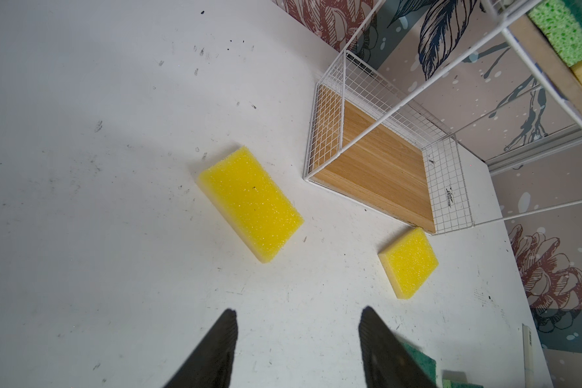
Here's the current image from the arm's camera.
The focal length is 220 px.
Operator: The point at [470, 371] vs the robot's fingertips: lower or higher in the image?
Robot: lower
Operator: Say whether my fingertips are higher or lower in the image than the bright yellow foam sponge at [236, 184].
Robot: lower
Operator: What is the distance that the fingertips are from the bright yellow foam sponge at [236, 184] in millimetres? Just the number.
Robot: 177
